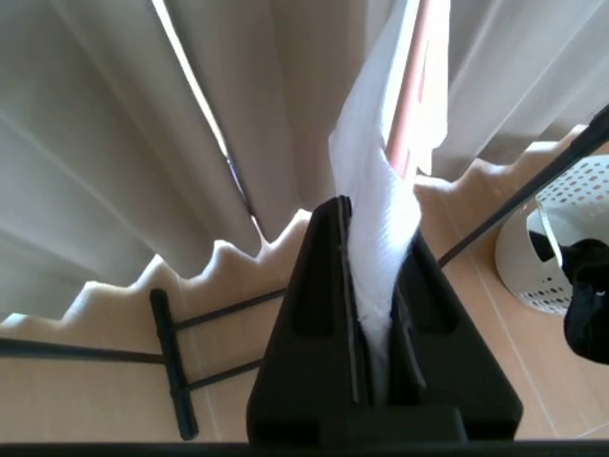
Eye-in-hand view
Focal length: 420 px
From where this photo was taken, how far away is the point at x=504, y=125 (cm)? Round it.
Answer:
102cm.
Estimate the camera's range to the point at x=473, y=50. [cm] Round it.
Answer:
72cm.
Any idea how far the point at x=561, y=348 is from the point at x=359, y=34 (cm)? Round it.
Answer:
103cm.
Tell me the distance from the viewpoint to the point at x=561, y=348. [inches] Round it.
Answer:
44in.
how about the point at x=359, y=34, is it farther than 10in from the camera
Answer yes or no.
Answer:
Yes.
